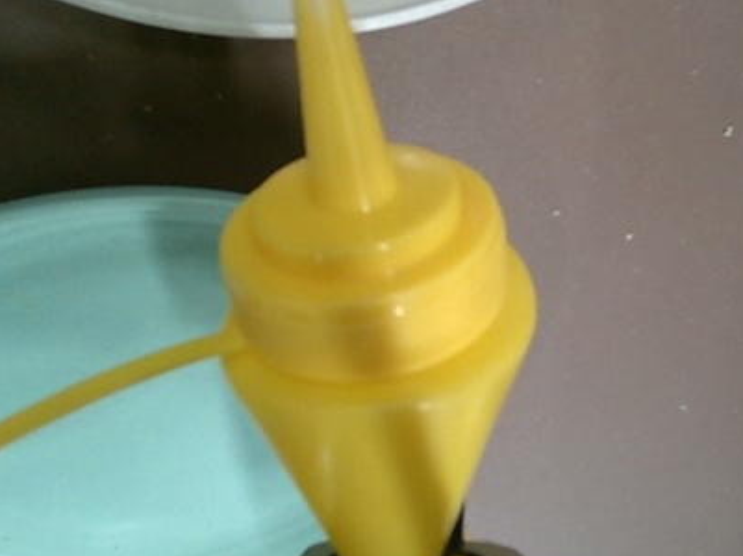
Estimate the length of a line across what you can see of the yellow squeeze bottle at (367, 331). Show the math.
True size ≈ 4.8 cm
Endpoints: (231, 293), (514, 374)
Apparent size = √((514 - 231)² + (374 - 293)²) = 294 px
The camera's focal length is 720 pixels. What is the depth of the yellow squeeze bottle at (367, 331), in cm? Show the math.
Distance = focal length · true size / apparent size = 720 · 4.8 / 294 = 11.8 cm
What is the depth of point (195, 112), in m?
0.170
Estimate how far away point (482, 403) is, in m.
0.121
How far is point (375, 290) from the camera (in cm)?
10.8
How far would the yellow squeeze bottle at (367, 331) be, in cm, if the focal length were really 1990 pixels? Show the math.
Distance = focal length · true size / apparent size = 1990 · 4.8 / 294 = 32.5 cm
